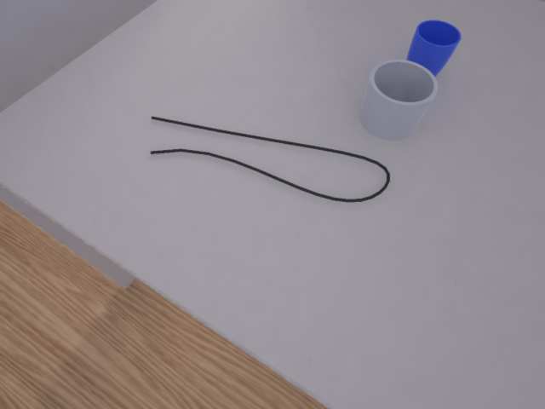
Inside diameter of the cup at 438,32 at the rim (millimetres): 48
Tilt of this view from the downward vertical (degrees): 30
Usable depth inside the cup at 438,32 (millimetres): 60
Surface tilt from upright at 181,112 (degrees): 90
